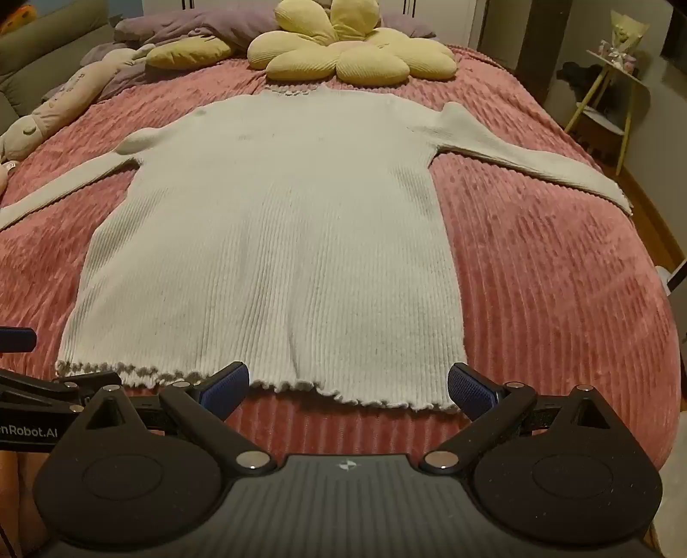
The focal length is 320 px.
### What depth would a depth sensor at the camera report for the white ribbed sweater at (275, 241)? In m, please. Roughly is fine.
0.28 m

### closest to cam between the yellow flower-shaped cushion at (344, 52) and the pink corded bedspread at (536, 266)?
The pink corded bedspread

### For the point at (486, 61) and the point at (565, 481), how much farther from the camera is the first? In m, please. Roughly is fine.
0.79 m

